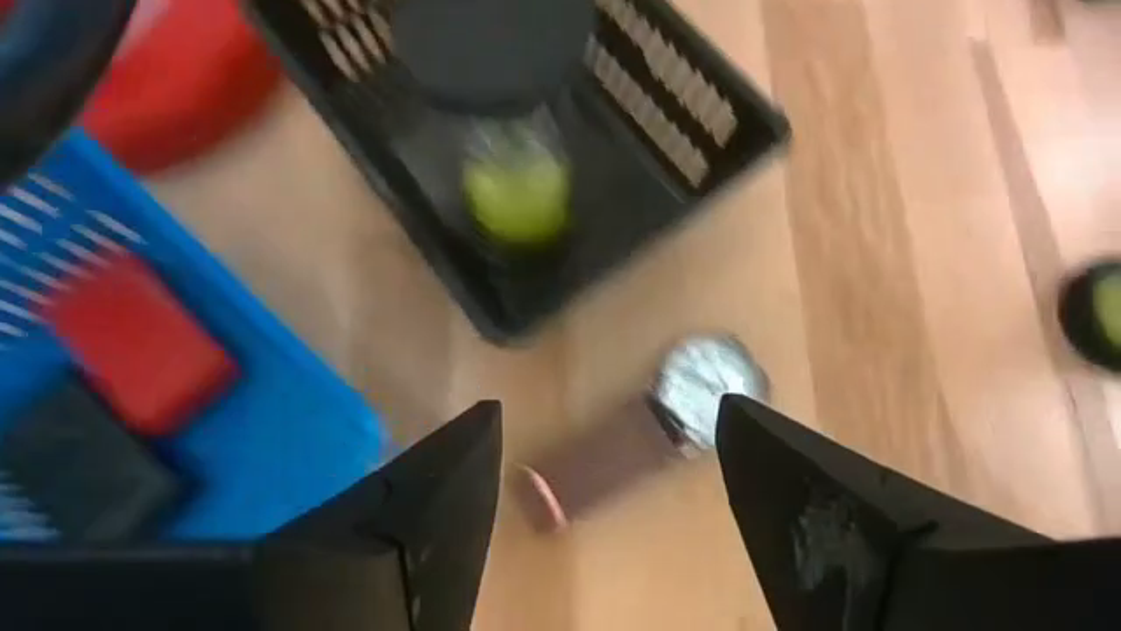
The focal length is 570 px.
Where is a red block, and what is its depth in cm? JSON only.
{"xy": [142, 342], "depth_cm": 19.0}
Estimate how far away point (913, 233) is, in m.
0.222
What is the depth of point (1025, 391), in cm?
20.6
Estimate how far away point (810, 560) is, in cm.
7.5
